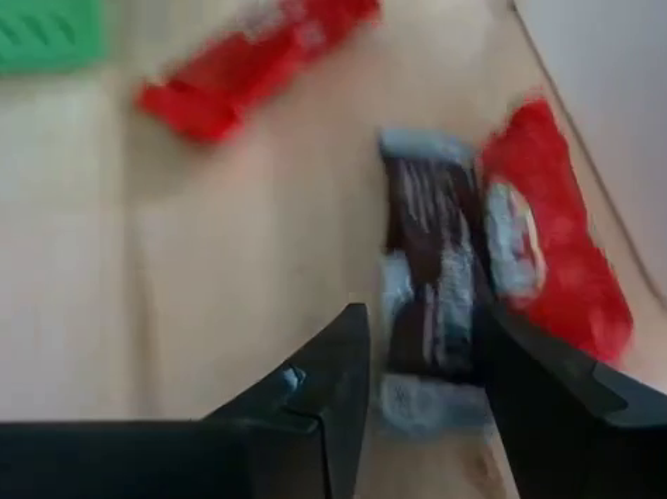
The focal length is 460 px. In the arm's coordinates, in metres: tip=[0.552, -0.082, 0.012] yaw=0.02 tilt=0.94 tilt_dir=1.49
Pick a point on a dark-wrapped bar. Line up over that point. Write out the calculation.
Dark-wrapped bar: pixel (428, 281)
Spot straight below the gripper: (434, 326)
Offset right in the picture ≈ -0.003 m
Offset up in the picture ≈ 0.010 m
Picture right, in the arm's axes = (cos(yaw), sin(yaw)) = (cos(0.02), sin(0.02)) = (1.000, 0.020)
Picture up, in the arm's axes = (-sin(yaw), cos(yaw)) = (-0.020, 1.000)
Move = offset right · picture right + offset up · picture up = -0.003 · (1.000, 0.020) + 0.010 · (-0.020, 1.000) = (-0.003, 0.010) m
Target = tip + move = (0.552, -0.082) + (-0.003, 0.010) = (0.549, -0.072) m
Distance to move = √((-0.003)² + 0.010²) = 0.010 m
Lined up already (within 0.02 m)? 0.010 < 0.02, so yes
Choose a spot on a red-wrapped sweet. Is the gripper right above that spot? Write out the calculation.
Red-wrapped sweet: pixel (550, 241)
Spot straight below the gripper: (434, 326)
Offset right in the picture ≈ 0.029 m
Offset up in the picture ≈ 0.021 m
Picture right, in the arm's axes = (cos(yaw), sin(yaw)) = (cos(0.02), sin(0.02)) = (1.000, 0.020)
Picture up, in the arm's axes = (-sin(yaw), cos(yaw)) = (-0.020, 1.000)
Move = offset right · picture right + offset up · picture up = 0.029 · (1.000, 0.020) + 0.021 · (-0.020, 1.000) = (0.029, 0.022) m
Target = tip + move = (0.552, -0.082) + (0.029, 0.022) = (0.581, -0.060) m
Distance to move = √(0.029² + 0.022²) = 0.036 m
Lined up (within 0.02 m)? 0.036 ≥ 0.02, so no
